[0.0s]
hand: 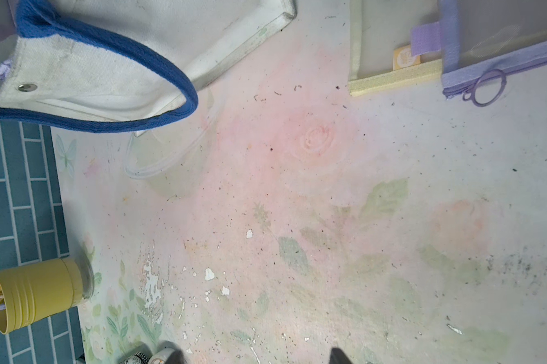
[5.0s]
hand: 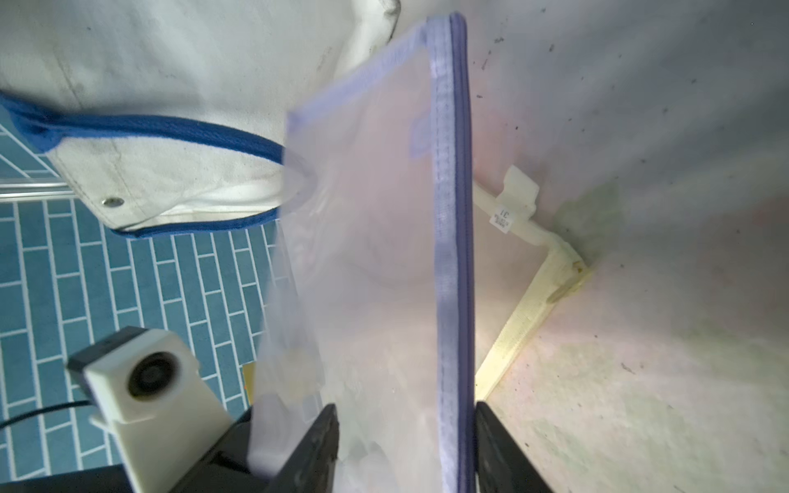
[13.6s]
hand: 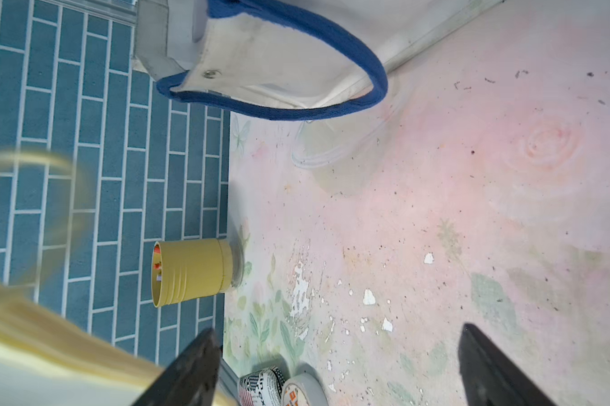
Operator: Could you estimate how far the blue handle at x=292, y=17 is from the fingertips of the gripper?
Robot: Approx. 16.1 cm
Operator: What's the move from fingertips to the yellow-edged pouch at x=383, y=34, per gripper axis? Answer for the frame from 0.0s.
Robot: 12.1 cm right; 10.5 cm up; 23.1 cm forward
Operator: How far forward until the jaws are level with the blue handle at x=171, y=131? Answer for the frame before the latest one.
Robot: Approx. 12.5 cm
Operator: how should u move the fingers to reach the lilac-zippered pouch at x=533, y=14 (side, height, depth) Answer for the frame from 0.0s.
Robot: 20.3 cm right; 11.4 cm up; 17.5 cm forward
